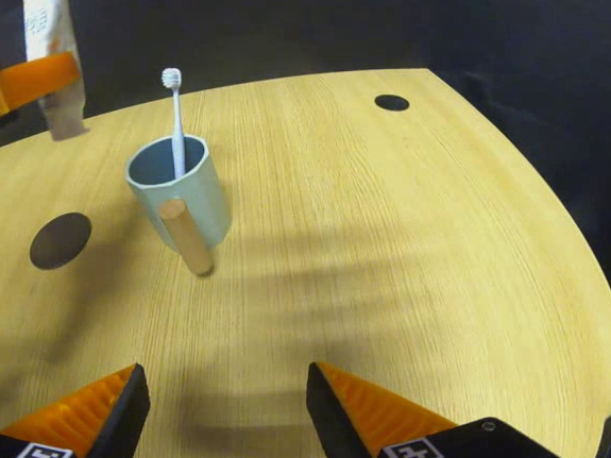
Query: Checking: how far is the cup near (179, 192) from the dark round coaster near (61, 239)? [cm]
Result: Roughly 20 cm
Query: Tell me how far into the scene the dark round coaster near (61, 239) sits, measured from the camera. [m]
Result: Roughly 0.32 m
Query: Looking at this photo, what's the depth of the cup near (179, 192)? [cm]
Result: Roughly 24 cm
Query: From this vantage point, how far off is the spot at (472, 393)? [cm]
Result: Roughly 21 cm
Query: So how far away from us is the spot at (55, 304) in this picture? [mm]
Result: Roughly 259 mm
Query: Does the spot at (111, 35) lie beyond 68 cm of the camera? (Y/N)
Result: N
